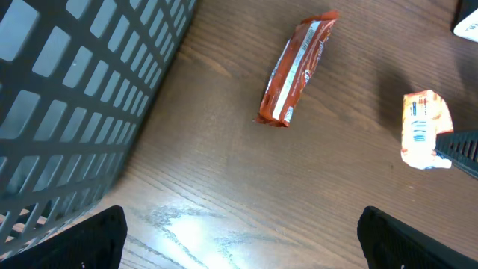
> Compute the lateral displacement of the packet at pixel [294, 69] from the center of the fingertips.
Close to 6.9 cm to the right.
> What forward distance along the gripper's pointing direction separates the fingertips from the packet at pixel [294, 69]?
Still 24.5 cm.
